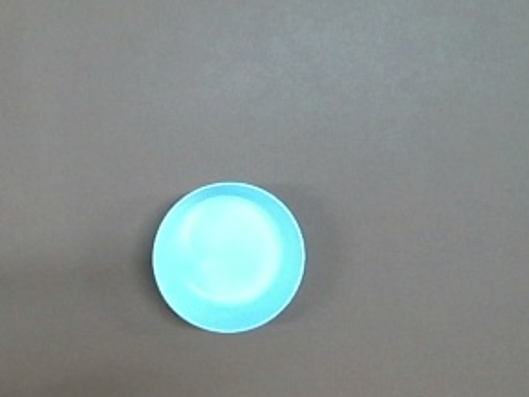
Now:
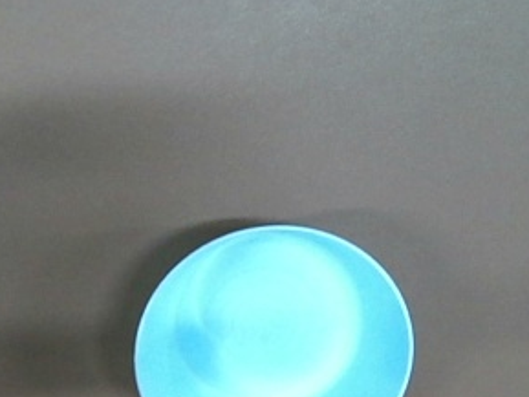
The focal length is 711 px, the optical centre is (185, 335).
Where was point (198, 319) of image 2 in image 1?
[188, 248]
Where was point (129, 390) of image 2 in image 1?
[151, 289]
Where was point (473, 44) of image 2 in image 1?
[331, 93]
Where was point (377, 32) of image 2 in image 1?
[281, 87]
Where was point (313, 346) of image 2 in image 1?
[255, 264]
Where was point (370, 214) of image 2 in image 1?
[283, 186]
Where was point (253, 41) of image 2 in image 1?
[215, 92]
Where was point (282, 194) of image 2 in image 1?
[234, 175]
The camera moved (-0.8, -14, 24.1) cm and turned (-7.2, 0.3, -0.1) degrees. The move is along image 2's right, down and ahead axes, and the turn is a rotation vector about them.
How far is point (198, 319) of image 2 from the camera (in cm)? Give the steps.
In image 1: (188, 248)
Lens distortion: small
Corrected for the turn = (188, 248) rotated by (7.2, -0.3, 0.1) degrees = (185, 155)
Parallax in y = 155 - 319 = -164 px
Pixels from centre = 155 - 335 = -180 px
Depth = (focal length * move down - pixels from centre * move ahead) / parallax = (711 * (-14) - (-180) * 24.1) / (-164) = (-9954 - (-4338)) / (-164) = -5616 / (-164) = 34.2 cm
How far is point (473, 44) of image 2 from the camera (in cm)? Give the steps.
In image 1: (331, 93)
Lens distortion: small
Corrected for the turn = (331, 93) rotated by (7.2, -0.3, 0.1) degrees = (335, -11)
Parallax in x = 335 - 473 = -138 px
Pixels from centre = 335 - 185 = 150 px
Depth = (focal length * move right - pixels from centre * move ahead) / parallax = (711 * (-0.8) - 150 * 24.1) / (-138) = (-568.8 - 3615) / (-138) = -4183.8 / (-138) = 30.3 cm
